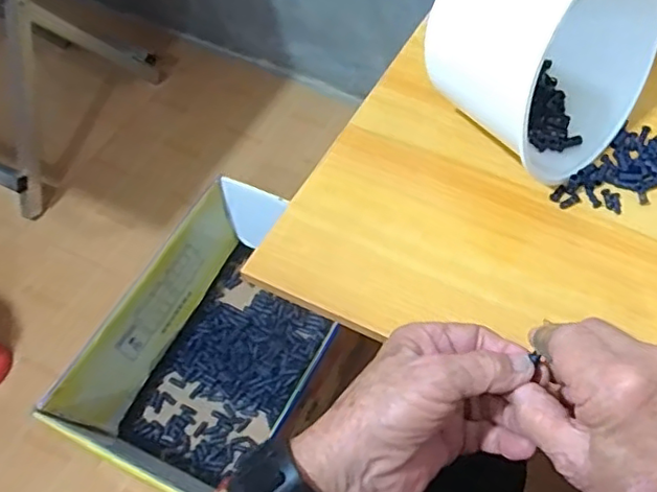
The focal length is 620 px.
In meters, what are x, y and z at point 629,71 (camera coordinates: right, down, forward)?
(0.238, -0.138, 0.453)

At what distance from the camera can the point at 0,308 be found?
43.70 inches

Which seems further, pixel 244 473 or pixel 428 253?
pixel 428 253

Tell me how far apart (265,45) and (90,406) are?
0.739 metres

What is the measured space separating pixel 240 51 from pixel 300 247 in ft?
3.120

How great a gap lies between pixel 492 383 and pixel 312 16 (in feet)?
3.085

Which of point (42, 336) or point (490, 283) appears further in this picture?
point (42, 336)

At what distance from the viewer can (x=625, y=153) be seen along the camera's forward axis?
47.2cm

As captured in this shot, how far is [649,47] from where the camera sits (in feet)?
1.449

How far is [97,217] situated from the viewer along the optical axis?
119.4 centimetres

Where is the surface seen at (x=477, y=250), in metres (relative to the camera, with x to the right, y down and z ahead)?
(0.114, 0.003, 0.450)

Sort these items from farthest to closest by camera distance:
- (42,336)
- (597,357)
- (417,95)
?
1. (42,336)
2. (417,95)
3. (597,357)

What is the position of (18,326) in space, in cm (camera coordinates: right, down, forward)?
(-46.3, 12.4, 108.1)

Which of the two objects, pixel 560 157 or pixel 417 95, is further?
pixel 417 95

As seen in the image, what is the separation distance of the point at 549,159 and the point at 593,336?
210mm

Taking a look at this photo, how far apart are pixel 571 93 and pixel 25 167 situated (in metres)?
0.889

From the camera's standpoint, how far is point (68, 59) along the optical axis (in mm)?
1394

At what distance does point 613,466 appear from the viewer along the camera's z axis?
0.266m

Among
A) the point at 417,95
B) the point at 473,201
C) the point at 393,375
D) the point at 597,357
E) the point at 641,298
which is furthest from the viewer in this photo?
the point at 417,95

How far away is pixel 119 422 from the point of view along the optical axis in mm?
910

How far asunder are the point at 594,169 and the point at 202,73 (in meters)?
1.031

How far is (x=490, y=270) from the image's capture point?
44.2 centimetres

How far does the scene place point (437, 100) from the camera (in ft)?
1.729
